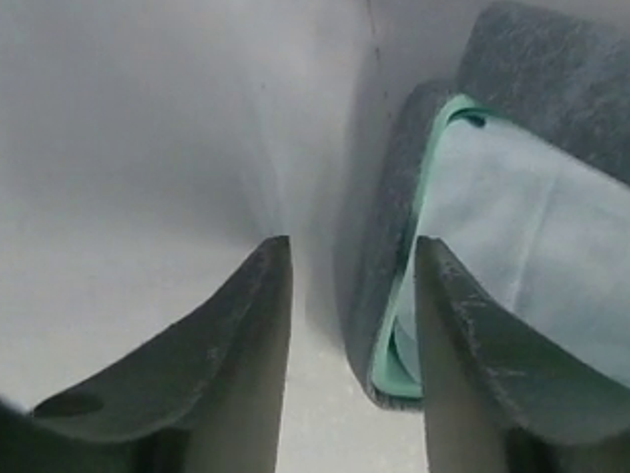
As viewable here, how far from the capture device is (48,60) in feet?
0.45

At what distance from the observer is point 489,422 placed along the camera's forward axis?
67mm

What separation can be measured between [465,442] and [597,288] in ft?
0.38

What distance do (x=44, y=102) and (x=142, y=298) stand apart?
0.139ft

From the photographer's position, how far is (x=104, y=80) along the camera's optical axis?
14.0 centimetres

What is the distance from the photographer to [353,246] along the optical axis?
0.17 meters

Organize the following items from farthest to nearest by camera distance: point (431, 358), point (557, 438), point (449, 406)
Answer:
point (431, 358), point (449, 406), point (557, 438)

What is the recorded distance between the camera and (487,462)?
0.06m

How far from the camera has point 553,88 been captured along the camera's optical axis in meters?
0.11

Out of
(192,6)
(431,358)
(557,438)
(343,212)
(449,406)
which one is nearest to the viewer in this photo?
(557,438)

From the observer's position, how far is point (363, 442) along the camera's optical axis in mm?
183

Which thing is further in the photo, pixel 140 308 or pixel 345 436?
pixel 345 436

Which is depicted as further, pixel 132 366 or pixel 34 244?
pixel 34 244

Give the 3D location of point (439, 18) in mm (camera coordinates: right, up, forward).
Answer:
(25, 44, 154)

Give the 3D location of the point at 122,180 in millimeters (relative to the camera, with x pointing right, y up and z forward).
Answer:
(-36, 11, 148)

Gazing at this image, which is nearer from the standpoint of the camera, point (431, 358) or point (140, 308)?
point (431, 358)

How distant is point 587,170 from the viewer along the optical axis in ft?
0.56

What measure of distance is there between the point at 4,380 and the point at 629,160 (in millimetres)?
121

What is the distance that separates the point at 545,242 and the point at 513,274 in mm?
10

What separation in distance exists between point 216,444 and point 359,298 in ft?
0.32

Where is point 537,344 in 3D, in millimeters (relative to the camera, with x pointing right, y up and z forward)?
(27, -13, 93)

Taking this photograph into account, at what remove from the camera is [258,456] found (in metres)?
0.10
